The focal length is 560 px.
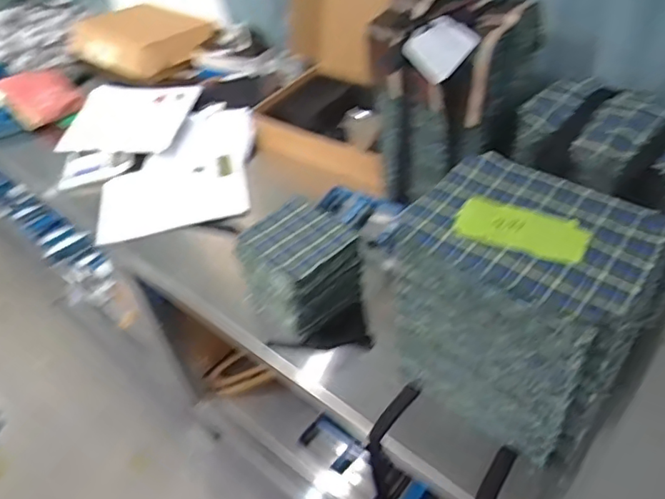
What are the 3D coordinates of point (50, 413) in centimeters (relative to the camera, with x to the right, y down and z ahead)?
(-86.8, 50.4, 172.6)

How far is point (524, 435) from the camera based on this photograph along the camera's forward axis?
2.237ft

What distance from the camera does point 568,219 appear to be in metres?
0.632

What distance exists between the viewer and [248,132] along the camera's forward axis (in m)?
1.291

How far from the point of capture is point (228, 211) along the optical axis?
115.2 cm

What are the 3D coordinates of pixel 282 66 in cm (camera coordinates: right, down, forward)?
(-13.7, -49.8, 153.0)

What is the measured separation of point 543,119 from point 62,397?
161.6 cm

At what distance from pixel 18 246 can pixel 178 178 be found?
1.355m

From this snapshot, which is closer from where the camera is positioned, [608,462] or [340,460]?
[608,462]

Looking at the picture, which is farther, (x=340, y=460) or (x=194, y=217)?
(x=340, y=460)

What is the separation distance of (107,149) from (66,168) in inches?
4.06

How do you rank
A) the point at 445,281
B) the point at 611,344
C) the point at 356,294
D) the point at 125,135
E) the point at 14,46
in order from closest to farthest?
1. the point at 611,344
2. the point at 445,281
3. the point at 356,294
4. the point at 125,135
5. the point at 14,46

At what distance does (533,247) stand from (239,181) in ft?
2.504

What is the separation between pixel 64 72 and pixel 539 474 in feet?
5.654

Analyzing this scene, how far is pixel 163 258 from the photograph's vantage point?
1136 millimetres

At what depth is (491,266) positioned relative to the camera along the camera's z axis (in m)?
0.594

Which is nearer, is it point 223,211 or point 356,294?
point 356,294

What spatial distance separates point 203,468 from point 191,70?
1.146m

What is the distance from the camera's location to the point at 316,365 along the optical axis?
33.34 inches

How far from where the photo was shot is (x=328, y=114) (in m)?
1.273

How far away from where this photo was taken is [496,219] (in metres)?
0.631

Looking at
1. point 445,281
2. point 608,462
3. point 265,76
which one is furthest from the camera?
point 265,76

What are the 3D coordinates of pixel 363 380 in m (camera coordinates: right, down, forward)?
(0.045, 0.192, 0.819)
